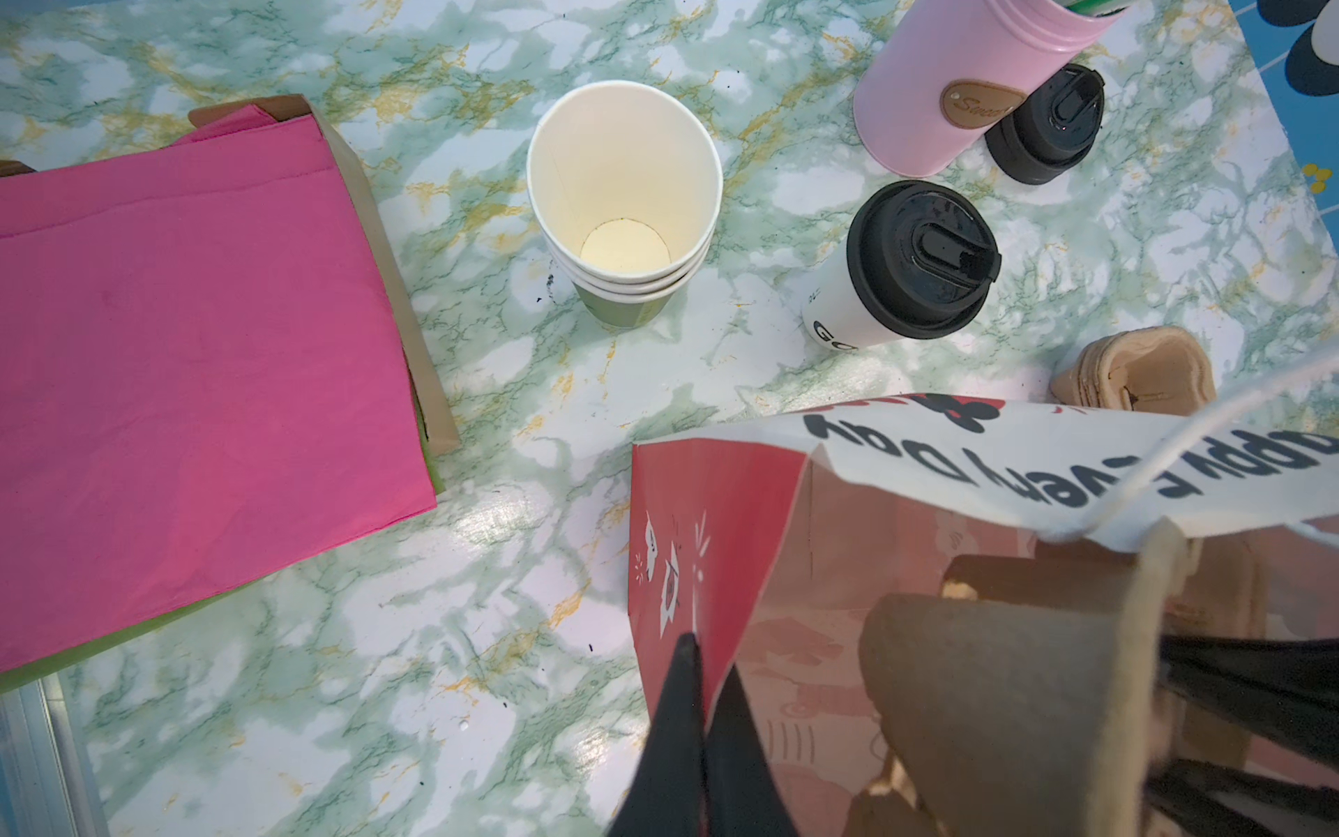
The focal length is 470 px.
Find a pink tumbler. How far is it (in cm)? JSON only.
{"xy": [964, 59], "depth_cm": 30.3}
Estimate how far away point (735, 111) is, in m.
0.385
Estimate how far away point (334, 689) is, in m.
0.289
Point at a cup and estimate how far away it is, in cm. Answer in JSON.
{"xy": [625, 178], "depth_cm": 27.1}
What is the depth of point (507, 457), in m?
0.324
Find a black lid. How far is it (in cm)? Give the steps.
Location: (923, 257)
Opposite edges: (861, 298), (981, 218)
Size in the image = √((981 - 861)² + (298 - 218)²) = 144 px
Physical size ≈ 8.2 cm
Distance from the camera = focal length × physical size / size in the image = 470 × 8.2 / 144 = 26.8 cm
